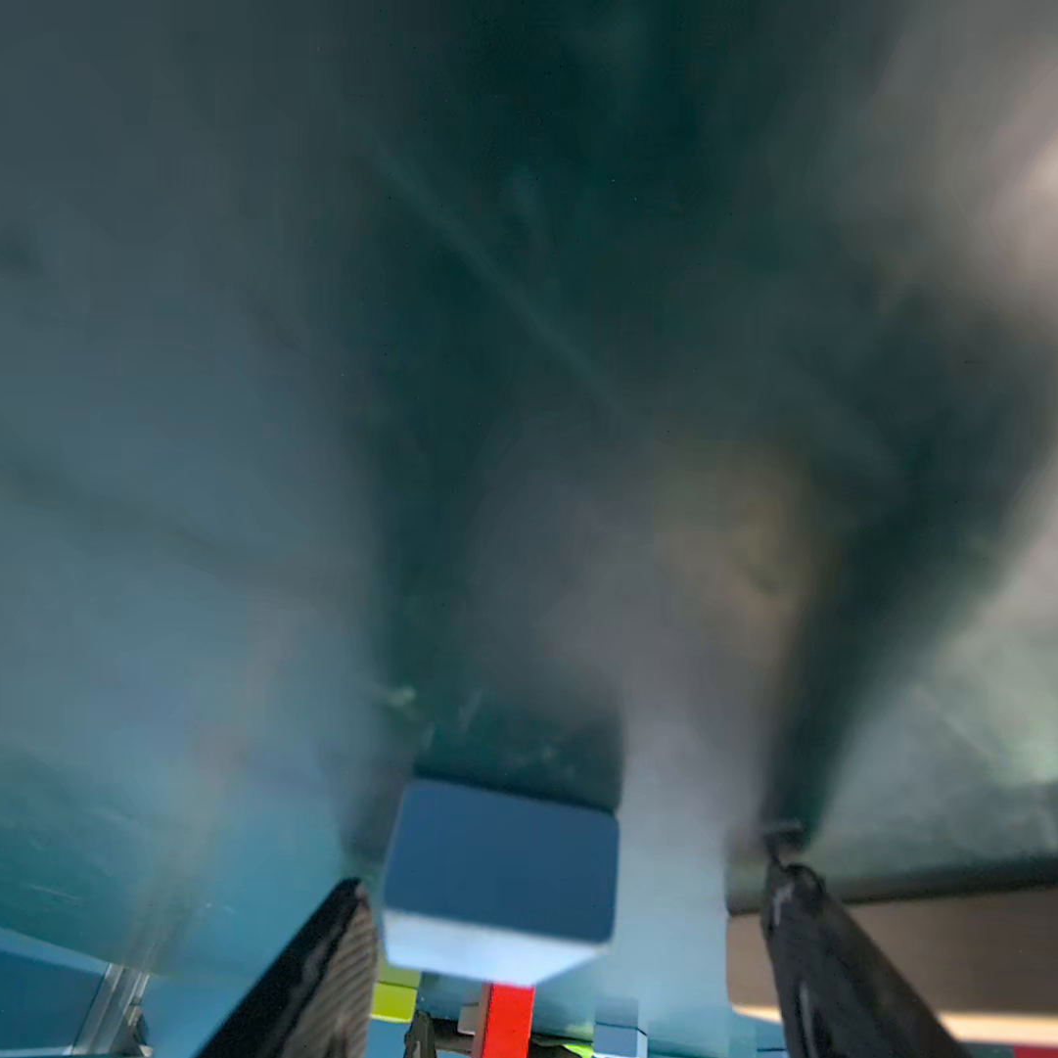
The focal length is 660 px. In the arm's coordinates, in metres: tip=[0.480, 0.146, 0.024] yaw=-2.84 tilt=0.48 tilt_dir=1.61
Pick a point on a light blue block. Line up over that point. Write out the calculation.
Light blue block: at (498, 873)
Spot straight below the gripper: (597, 848)
Gap right in the image ≈ -0.012 m
Gap up in the image ≈ 0.021 m (measured in the arm's xy plane; from this camera angle, the point appears below the landing spot)
Image right, in the arm's axes = (cos(yaw), sin(yaw)) = (cos(-2.84), sin(-2.84)) = (-0.955, -0.297)
Image up, in the arm's axes = (-sin(yaw), cos(yaw)) = (0.297, -0.955)
Move = gap right × image right + gap up × image up = -0.012 × (-0.955, -0.297) + 0.021 × (0.297, -0.955) = (0.018, -0.016) m
Target = tip + move = (0.480, 0.146) + (0.018, -0.016) = (0.498, 0.130) m
Length of the move = √(0.018² + (-0.016)²) = 0.024 m
Lined up already (within 0.02 m)? 0.024 ≥ 0.02, so no
